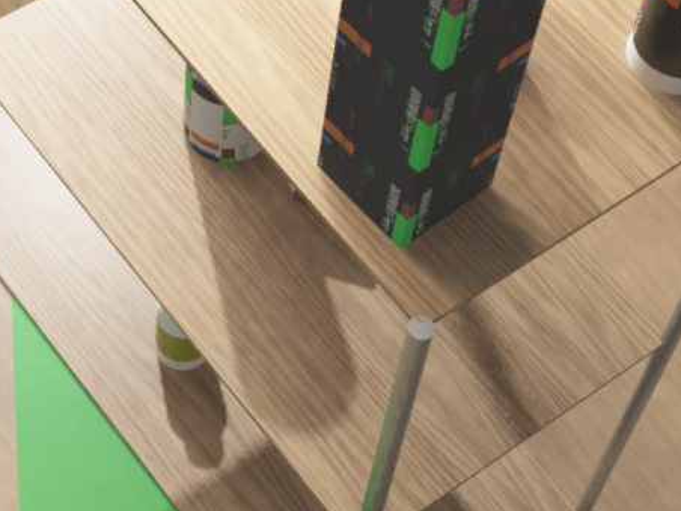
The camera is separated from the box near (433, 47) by eighty-six centimetres.
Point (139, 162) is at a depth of one hundred thirty-eight centimetres.
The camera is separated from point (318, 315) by one hundred thirty-two centimetres.
